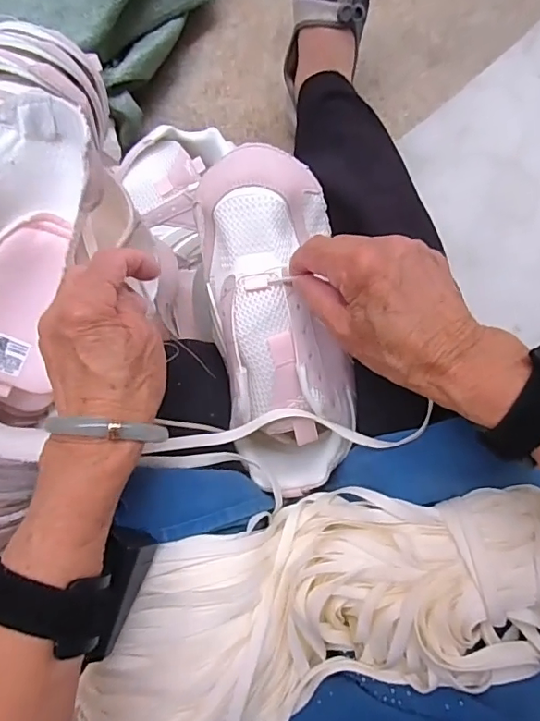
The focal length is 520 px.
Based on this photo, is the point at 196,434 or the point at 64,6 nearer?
the point at 196,434

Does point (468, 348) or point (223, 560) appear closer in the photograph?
point (468, 348)

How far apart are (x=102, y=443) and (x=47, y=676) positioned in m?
0.107

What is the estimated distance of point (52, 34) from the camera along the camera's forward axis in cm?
50.9

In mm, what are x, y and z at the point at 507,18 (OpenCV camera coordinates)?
(314, -454, 664)

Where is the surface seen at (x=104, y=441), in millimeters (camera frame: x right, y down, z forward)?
(-86, 42, 270)

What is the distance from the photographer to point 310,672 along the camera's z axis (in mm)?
331

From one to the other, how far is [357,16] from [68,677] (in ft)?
2.060

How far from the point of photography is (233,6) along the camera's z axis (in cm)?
68.1

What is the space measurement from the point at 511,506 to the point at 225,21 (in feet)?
2.272

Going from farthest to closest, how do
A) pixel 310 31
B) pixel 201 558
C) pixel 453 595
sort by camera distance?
pixel 310 31 > pixel 201 558 > pixel 453 595

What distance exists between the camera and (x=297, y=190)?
34.3 centimetres

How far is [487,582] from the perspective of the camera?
293 mm

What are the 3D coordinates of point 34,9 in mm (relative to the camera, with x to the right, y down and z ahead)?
(-267, -399, 582)

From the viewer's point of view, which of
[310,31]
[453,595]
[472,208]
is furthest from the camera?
[472,208]

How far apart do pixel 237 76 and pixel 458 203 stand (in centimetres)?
34.1

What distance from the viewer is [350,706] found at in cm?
32.5

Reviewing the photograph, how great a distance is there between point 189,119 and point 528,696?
70.3 centimetres

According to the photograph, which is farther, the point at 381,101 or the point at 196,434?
the point at 381,101

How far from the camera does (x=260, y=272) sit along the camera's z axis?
341mm

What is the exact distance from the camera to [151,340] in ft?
0.962

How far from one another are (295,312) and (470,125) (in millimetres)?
481

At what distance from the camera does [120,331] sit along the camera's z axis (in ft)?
0.922
